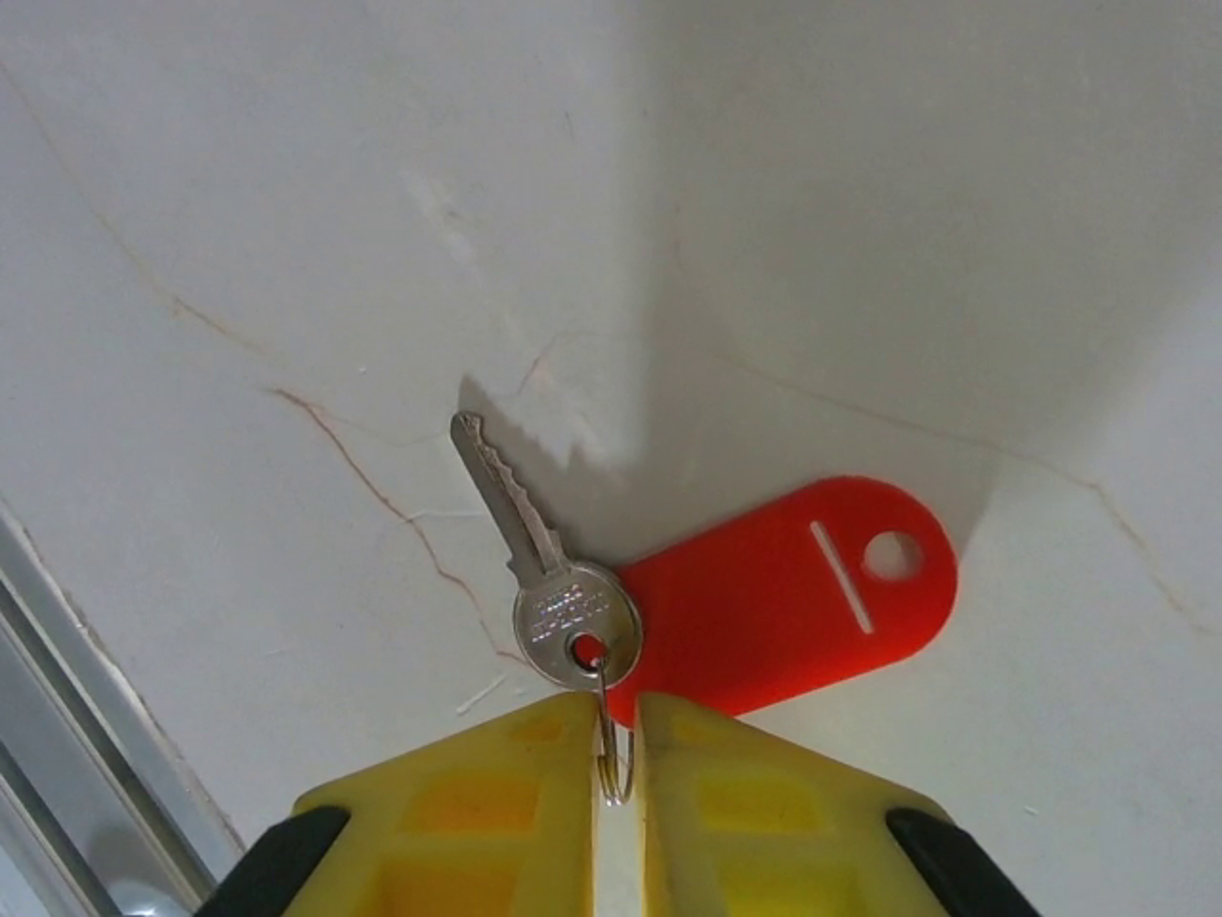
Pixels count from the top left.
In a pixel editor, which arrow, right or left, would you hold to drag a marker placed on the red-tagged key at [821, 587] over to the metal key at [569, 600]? Left.
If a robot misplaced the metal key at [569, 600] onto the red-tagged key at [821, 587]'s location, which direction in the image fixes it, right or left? Left.
